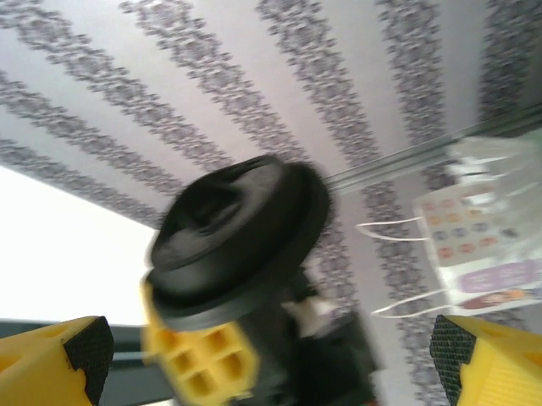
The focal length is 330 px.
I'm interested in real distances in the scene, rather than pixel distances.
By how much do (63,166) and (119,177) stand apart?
4.14 inches

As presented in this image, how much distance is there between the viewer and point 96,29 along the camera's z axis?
412 mm

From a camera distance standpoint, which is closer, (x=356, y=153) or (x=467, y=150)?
(x=467, y=150)

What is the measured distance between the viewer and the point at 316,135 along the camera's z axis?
0.653 m

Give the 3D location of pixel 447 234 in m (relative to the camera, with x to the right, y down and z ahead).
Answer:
(0.222, 0.035, 0.417)

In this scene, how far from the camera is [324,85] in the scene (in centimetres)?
53.7

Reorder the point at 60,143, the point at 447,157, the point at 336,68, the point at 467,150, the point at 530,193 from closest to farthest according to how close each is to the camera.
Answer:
the point at 530,193, the point at 467,150, the point at 336,68, the point at 60,143, the point at 447,157

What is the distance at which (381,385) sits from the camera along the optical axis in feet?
2.026

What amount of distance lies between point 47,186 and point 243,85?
1.633 feet

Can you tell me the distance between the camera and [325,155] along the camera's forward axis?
716mm

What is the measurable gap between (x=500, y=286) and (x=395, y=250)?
271 mm

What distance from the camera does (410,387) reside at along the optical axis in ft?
1.953

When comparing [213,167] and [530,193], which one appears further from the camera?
[213,167]

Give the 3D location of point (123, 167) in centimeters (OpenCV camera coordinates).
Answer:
(-30.1, -8.1, 67.6)

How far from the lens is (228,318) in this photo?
0.384 feet

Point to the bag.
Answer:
[483,245]

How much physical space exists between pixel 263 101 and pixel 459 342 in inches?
20.50

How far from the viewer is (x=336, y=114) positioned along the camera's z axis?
1.978ft
